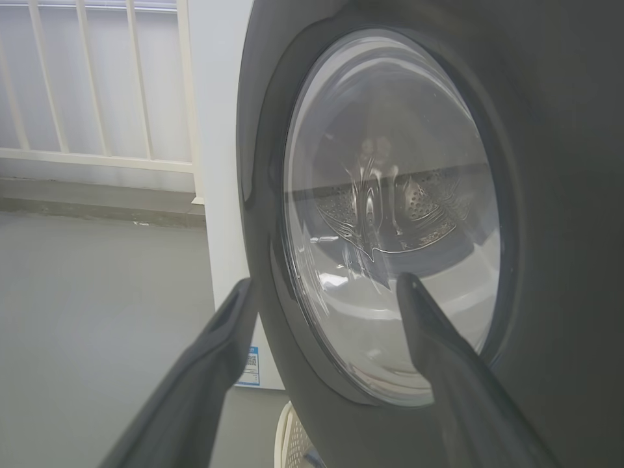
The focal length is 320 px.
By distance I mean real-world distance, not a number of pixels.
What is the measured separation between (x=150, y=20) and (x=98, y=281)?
2.595 ft

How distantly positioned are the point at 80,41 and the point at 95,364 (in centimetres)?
98.7

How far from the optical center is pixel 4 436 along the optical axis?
0.530 metres

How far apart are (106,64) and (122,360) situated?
3.062 ft

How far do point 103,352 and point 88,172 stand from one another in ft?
2.972

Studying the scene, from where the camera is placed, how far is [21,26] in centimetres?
100.5

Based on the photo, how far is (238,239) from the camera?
46.2 centimetres

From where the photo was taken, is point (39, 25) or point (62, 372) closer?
point (62, 372)

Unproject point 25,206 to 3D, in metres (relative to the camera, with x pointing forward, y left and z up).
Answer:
(1.202, 1.037, 0.100)

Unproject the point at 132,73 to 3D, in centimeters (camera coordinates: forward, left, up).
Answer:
(106.4, 58.5, 52.3)

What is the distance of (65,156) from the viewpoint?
1.201 m

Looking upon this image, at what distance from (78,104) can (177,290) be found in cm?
78.1

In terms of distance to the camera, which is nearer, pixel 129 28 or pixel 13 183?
pixel 129 28

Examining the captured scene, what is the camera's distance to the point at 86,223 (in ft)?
3.829

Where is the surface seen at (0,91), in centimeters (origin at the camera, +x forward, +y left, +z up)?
(111.3, 107.0, 49.1)

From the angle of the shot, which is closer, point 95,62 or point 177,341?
point 177,341

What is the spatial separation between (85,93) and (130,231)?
19.22 inches

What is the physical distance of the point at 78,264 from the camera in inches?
38.00

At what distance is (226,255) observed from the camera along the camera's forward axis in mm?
478

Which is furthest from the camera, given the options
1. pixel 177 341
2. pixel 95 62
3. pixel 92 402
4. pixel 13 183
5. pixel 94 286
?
pixel 13 183

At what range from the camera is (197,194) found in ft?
4.104

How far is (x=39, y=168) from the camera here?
1.316 meters

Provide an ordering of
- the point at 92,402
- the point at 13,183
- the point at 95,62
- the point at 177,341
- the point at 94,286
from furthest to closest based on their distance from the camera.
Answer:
the point at 13,183 > the point at 95,62 > the point at 94,286 > the point at 177,341 > the point at 92,402
